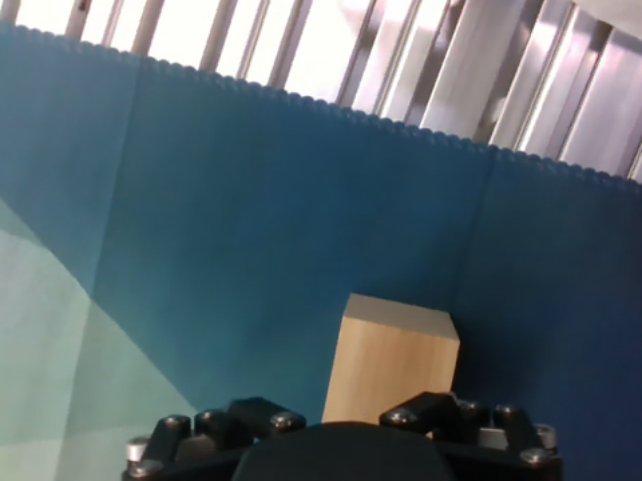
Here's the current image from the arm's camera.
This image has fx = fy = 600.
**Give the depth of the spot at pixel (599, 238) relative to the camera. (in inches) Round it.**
13 inches

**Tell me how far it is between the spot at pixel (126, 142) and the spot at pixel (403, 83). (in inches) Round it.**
7 inches

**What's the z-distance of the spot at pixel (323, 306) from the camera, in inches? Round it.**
14 inches

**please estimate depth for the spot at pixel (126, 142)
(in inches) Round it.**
14 inches

